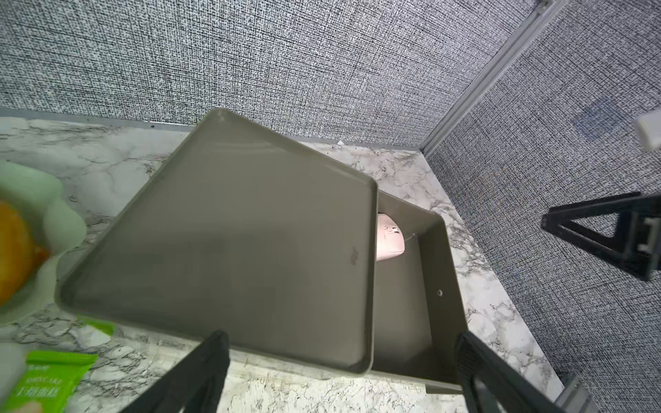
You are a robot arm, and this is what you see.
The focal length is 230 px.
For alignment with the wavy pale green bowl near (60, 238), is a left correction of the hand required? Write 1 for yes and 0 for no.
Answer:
1
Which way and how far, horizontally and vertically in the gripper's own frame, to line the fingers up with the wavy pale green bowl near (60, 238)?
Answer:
Left by 12.5 inches and down by 2.4 inches.
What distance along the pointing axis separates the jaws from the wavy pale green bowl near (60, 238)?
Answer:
6.3 inches.
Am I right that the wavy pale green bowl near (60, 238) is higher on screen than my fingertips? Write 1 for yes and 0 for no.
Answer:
1.
